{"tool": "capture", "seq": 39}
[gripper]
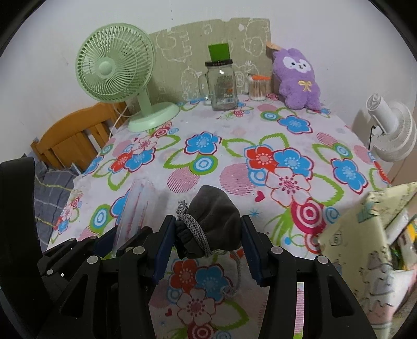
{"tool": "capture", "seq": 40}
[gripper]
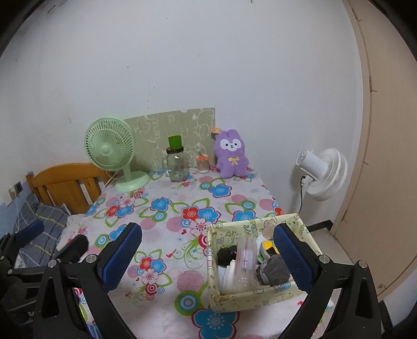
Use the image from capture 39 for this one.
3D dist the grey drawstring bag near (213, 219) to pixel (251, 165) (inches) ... 6.2
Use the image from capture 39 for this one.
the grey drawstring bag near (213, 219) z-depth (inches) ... 4.5
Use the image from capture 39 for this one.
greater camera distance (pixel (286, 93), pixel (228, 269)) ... pixel (286, 93)
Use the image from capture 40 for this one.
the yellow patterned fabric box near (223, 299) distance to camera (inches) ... 6.5
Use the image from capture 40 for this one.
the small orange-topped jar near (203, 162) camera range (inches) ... 27.3
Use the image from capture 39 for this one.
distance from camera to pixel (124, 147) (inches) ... 14.5
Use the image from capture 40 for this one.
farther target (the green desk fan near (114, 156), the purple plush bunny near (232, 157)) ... purple plush bunny
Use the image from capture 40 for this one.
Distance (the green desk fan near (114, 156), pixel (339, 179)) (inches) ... 36.7
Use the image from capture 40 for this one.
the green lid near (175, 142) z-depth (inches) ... 23.8
